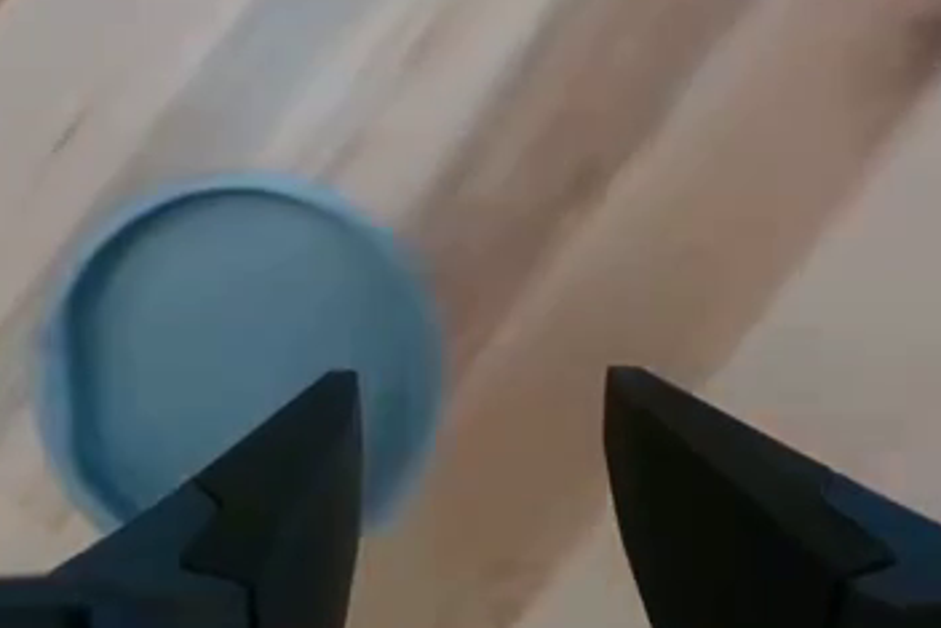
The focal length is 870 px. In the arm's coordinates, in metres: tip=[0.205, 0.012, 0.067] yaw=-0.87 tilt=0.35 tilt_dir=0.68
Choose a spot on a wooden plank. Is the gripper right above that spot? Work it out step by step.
Wooden plank: pixel (650, 292)
Spot straight below the gripper: (446, 346)
Error right in the picture ≈ 0.045 m
Error up in the picture ≈ 0.012 m
Picture right, in the arm's axes = (cos(yaw), sin(yaw)) = (cos(-0.87), sin(-0.87)) = (0.645, -0.764)
Picture up, in the arm's axes = (-sin(yaw), cos(yaw)) = (0.764, 0.645)
Move = error right × picture right + error up × picture up = 0.045 × (0.645, -0.764) + 0.012 × (0.764, 0.645) = (0.038, -0.027) m
Goal = tip + move = (0.205, 0.012) + (0.038, -0.027) = (0.243, -0.015) m
Distance to move = √(0.038² + (-0.027)²) = 0.047 m
Lined up (within 0.02 m)? 0.047 ≥ 0.02, so no
